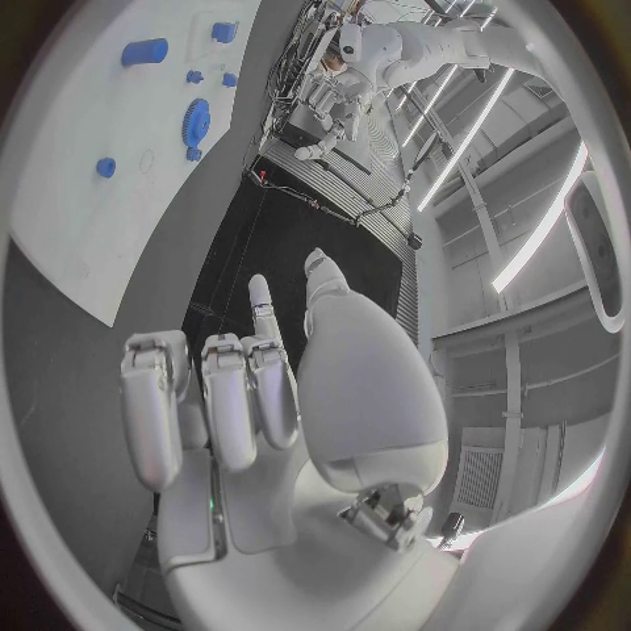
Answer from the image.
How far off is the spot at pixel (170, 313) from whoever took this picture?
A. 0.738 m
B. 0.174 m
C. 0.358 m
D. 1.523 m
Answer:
C
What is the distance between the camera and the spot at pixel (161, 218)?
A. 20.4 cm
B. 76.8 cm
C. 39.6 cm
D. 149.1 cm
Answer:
A
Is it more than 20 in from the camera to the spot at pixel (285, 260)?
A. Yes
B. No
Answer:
A
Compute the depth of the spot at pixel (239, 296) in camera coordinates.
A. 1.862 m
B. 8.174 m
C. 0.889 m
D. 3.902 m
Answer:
C
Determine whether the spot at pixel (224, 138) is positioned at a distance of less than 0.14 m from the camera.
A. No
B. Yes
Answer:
A
